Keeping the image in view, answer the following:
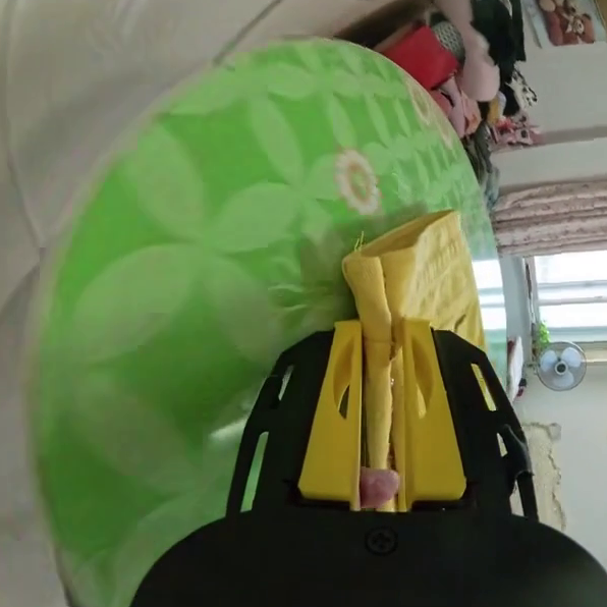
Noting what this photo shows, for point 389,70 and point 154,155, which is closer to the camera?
point 154,155

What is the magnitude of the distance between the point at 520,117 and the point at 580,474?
3530 mm

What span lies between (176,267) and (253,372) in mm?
60

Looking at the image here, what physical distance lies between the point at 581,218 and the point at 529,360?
205.7 centimetres

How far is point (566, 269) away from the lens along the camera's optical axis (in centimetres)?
204.5

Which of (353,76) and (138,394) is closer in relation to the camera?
(138,394)

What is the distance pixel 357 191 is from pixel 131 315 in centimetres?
18.1

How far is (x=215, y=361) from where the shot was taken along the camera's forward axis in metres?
0.126

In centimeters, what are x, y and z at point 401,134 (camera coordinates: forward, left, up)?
(29.4, -10.6, 20.3)

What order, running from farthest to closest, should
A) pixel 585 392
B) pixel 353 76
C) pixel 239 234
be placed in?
pixel 585 392
pixel 353 76
pixel 239 234

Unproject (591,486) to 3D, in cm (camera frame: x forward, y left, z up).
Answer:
(155.3, -292.6, -195.1)

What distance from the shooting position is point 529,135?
130.0 cm

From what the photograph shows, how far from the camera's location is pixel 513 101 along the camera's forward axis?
100.8cm

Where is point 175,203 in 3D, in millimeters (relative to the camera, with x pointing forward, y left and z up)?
(119, 58, 44)

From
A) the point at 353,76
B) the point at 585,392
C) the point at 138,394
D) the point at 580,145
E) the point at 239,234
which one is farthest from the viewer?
the point at 585,392

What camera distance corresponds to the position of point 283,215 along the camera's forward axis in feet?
0.530

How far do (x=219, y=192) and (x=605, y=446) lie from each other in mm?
3944

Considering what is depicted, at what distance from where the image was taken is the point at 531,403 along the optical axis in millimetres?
2641

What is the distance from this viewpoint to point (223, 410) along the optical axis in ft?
0.408

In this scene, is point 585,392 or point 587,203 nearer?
point 587,203

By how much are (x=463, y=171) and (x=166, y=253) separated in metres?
0.631

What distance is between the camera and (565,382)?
74.64 inches

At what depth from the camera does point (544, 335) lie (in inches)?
91.81
